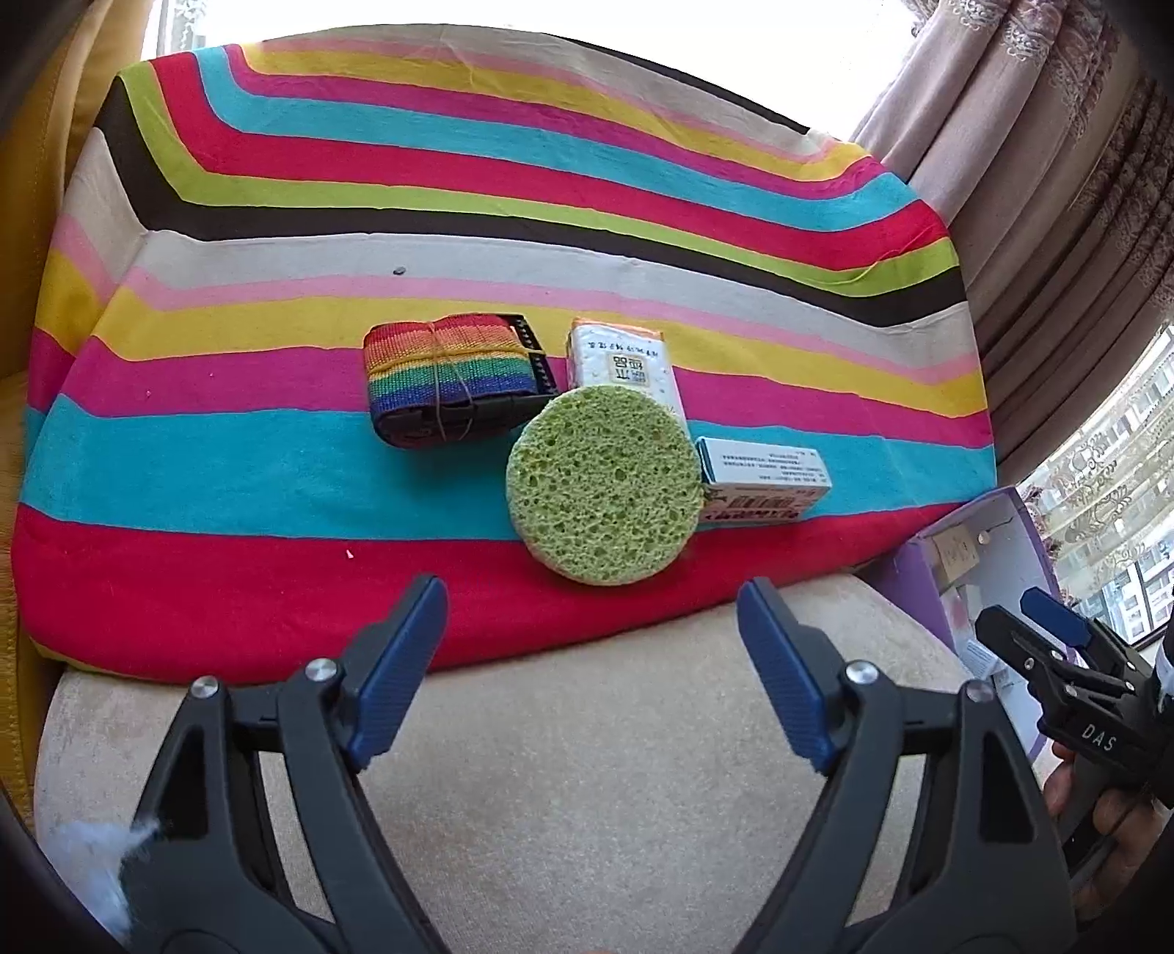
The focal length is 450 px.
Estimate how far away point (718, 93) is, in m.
0.47
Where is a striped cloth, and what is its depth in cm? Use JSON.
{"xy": [263, 203], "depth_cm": 24.9}
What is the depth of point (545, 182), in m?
0.38
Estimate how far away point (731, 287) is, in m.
0.36
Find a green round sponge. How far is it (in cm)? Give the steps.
Position in the image: (605, 472)
Endpoints: (522, 433), (687, 538)
Apparent size = sqrt((687 - 522)^2 + (538 - 433)^2) = 196 px
True size: about 7.7 cm
Depth = focal length * true size / apparent size = 450 * 7.7 / 196 = 17.7 cm
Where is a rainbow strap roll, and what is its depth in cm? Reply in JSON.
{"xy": [458, 376], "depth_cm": 17.2}
